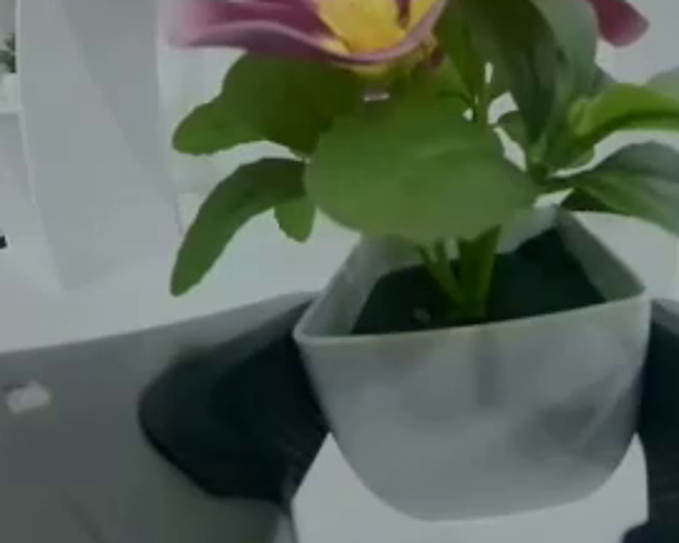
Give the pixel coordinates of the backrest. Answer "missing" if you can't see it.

missing

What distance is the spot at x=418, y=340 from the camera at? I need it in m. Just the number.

0.065

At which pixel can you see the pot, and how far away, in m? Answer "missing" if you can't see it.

x=474, y=390, 0.067 meters

